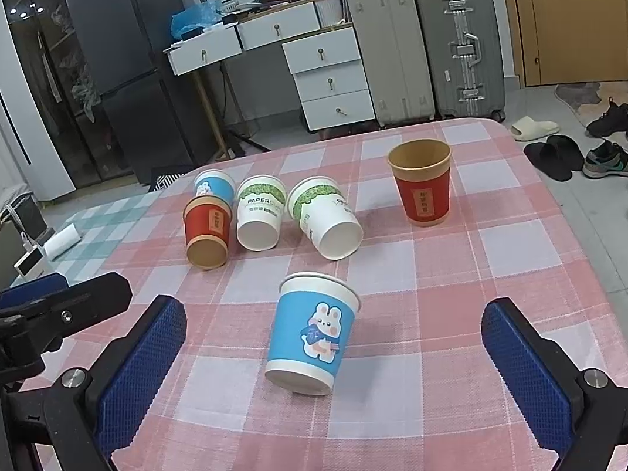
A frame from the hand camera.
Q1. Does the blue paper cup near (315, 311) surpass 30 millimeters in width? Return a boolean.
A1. True

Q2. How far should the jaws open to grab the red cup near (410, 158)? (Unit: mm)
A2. 59 millimeters

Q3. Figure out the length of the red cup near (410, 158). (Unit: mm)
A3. 101 millimeters

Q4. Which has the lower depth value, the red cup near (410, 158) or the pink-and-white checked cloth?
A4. The pink-and-white checked cloth

